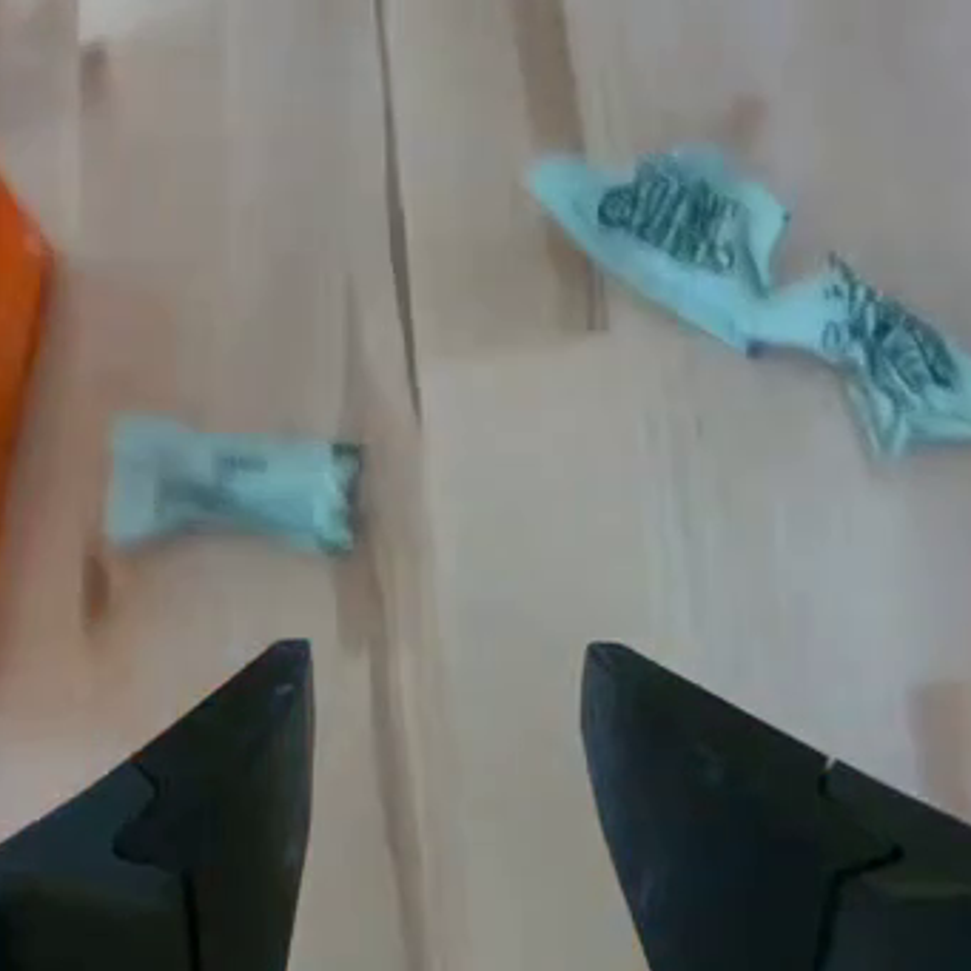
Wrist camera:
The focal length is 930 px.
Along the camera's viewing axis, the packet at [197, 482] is 212mm out.
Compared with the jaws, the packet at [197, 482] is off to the left.
